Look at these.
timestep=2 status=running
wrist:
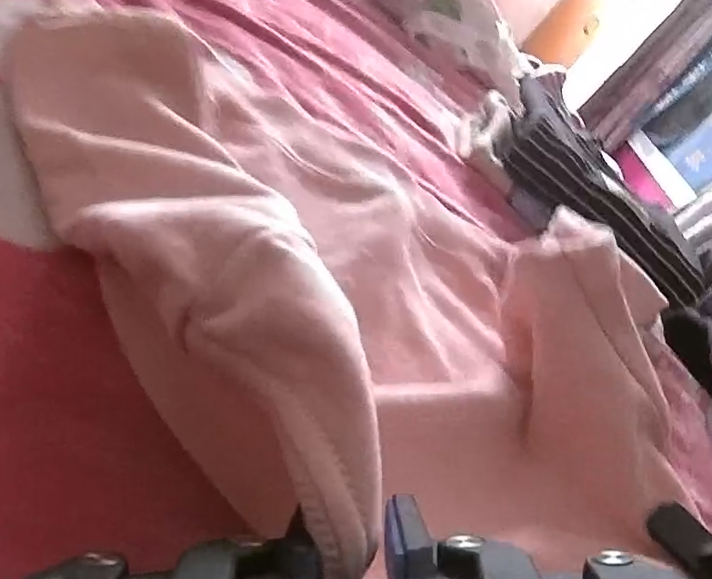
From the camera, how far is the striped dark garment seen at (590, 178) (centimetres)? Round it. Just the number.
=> 49
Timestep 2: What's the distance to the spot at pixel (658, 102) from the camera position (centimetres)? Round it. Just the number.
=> 204
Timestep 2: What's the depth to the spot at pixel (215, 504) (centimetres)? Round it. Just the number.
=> 19
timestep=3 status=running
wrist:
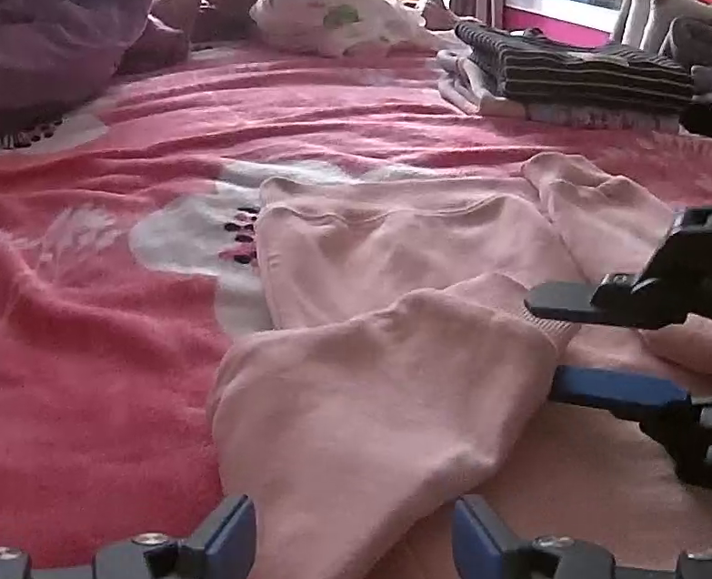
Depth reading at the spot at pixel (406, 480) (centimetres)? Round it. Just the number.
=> 19
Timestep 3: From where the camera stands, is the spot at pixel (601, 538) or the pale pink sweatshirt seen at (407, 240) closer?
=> spot at pixel (601, 538)
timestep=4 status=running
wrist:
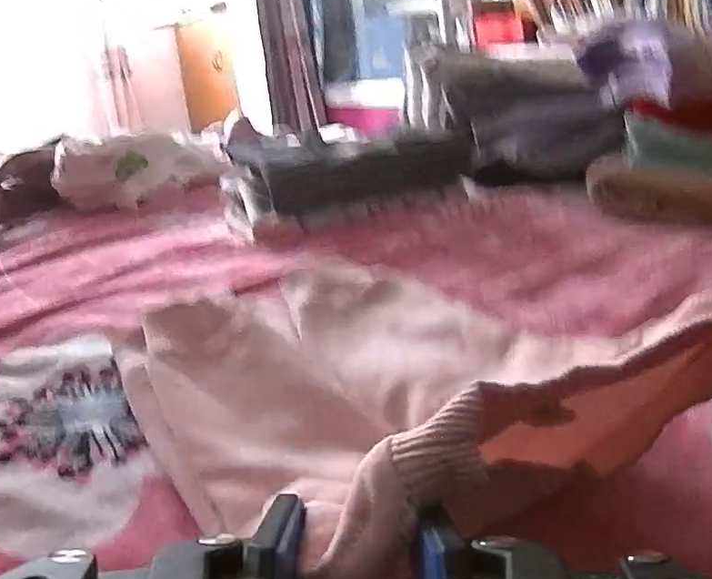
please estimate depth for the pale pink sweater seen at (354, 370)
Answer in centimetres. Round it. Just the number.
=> 34
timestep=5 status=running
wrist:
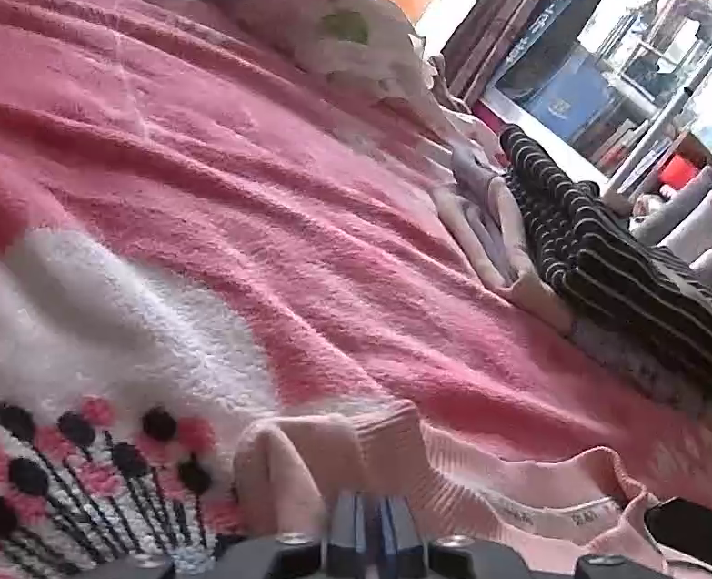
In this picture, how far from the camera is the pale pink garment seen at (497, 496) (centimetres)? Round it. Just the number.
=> 20
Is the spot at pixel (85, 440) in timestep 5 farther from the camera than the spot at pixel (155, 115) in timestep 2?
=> no
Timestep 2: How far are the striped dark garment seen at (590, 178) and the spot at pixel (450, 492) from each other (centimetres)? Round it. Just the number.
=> 34
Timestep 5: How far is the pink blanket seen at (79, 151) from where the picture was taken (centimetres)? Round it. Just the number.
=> 23
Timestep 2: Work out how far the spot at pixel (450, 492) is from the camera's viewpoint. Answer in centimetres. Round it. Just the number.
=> 22
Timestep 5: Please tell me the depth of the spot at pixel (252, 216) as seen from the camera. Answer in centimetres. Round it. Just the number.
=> 27
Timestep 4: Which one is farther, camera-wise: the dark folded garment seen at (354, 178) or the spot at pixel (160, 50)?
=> spot at pixel (160, 50)
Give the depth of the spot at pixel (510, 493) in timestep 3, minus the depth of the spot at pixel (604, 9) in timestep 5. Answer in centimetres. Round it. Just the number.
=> -168
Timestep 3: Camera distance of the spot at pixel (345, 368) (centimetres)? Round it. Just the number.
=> 24
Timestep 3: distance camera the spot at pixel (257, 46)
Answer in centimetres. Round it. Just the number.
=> 92
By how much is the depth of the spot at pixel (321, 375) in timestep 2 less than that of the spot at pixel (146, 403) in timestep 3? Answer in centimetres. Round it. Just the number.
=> 11
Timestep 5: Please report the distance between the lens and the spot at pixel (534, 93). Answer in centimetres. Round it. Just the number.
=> 200
